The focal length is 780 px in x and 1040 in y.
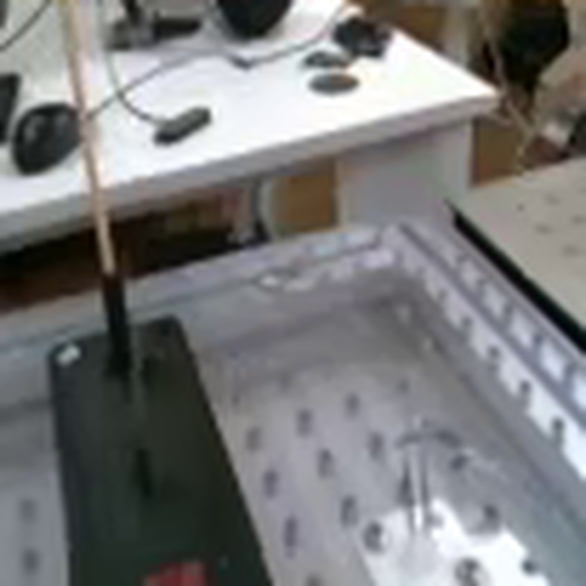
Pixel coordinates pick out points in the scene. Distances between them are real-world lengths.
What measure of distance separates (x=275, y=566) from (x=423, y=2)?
2583mm

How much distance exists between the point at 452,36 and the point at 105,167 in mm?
2220

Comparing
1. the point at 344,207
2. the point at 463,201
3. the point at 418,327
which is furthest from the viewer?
the point at 344,207

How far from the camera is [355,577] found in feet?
0.959

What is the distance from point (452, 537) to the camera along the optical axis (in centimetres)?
29.4

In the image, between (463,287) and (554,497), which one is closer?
(554,497)

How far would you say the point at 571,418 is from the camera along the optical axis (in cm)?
35.0

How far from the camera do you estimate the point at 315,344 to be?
1.322 feet

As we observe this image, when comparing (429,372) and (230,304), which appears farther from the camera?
(230,304)

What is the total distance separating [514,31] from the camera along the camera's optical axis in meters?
3.048

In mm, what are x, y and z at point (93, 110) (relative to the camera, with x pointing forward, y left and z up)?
(869, 227, 156)

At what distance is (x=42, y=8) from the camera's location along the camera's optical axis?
1.194 m

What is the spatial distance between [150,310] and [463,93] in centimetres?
51.0

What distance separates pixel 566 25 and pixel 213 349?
2.816 meters

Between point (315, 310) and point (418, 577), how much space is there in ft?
0.533

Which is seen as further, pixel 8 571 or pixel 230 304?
pixel 230 304

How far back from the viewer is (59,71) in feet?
3.217

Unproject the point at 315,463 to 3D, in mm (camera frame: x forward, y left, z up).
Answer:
(338, -9, -54)

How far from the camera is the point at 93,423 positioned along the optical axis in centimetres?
35.3

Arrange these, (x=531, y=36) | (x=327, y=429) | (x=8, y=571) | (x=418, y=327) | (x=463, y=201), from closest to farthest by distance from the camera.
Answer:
1. (x=8, y=571)
2. (x=327, y=429)
3. (x=418, y=327)
4. (x=463, y=201)
5. (x=531, y=36)

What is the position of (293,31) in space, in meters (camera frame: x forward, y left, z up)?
(1.048, 0.000, 0.270)

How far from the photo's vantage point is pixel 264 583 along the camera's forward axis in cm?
28.4

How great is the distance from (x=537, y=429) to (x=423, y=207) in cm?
53.4
